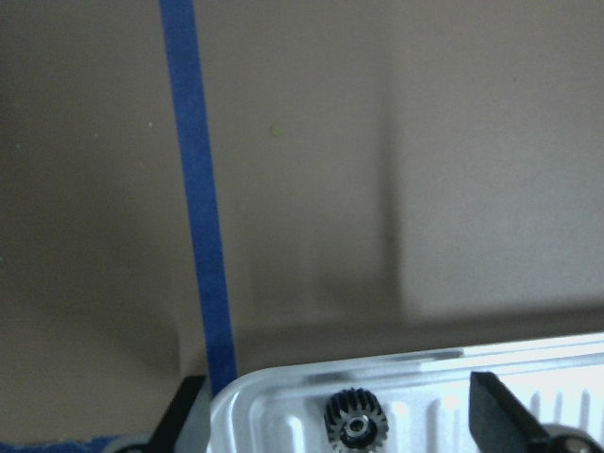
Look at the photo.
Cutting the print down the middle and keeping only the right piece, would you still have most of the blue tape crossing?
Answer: No
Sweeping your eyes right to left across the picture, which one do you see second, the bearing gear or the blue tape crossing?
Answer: The blue tape crossing
